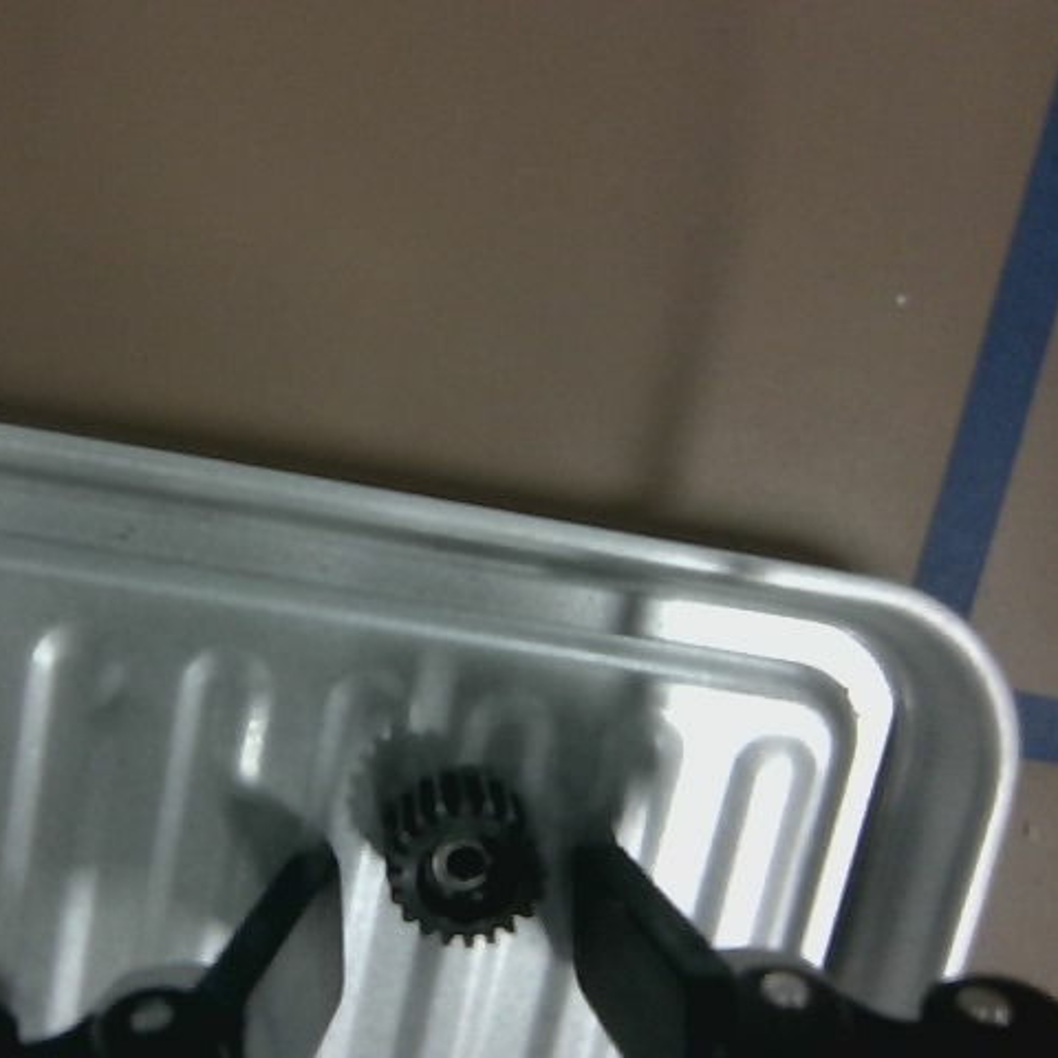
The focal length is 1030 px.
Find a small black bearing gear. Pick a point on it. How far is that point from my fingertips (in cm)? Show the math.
Where the fingertips would meet: at (456, 898), depth ≈ 16.0 cm
Small black bearing gear: at (461, 858), depth ≈ 14.0 cm
Ahead = object depth − fingertip depth = 14.0 − 16.0 = -2.0 cm
Right of the fingertips ≈ -0.1 cm
Down from the fingertips ≈ -1.3 cm
Distance = √(ahead² + right² + down²) = √((-2.0)² + (-0.1)² + (-1.3)²) = 2.4 cm
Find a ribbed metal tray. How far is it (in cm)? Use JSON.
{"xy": [20, 688], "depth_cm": 13.8}
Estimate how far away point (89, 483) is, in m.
0.133
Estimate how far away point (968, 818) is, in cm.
14.9
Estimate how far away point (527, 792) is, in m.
0.147
